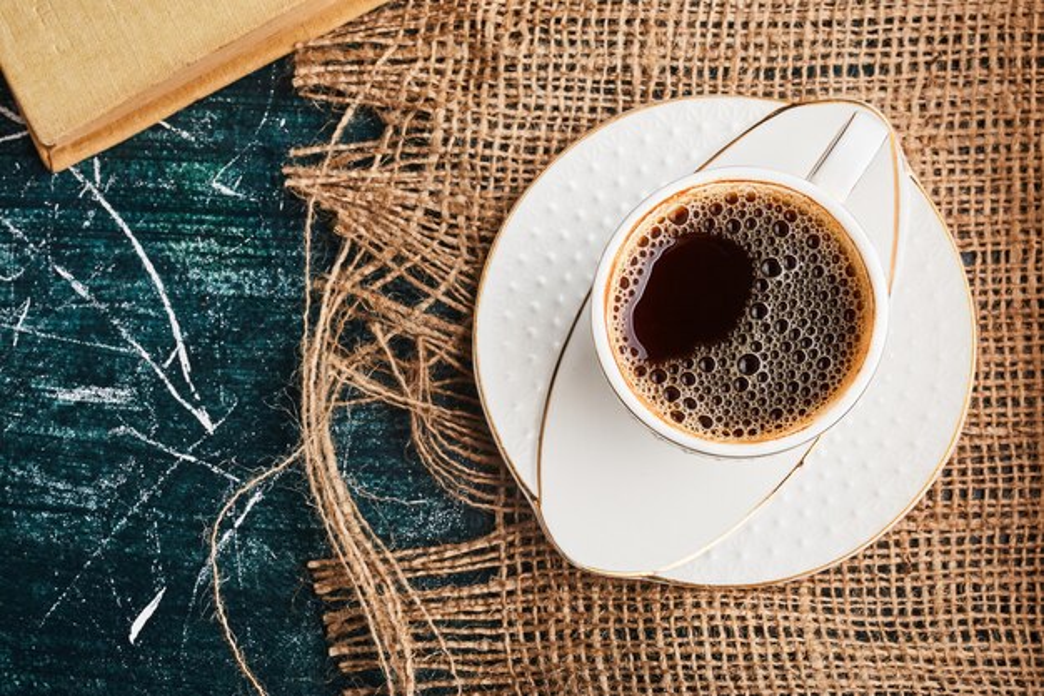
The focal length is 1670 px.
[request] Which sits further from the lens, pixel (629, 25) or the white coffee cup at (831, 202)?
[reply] pixel (629, 25)
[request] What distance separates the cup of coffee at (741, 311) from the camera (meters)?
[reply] around 0.477 m
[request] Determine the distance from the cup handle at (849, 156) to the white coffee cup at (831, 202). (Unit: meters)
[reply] around 0.019 m
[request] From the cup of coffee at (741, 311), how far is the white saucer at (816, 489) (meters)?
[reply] around 0.059 m
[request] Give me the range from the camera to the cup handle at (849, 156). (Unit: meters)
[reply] around 0.463 m
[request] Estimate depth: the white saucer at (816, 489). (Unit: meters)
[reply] around 0.492 m
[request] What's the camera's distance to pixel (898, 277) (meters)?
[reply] around 0.484 m
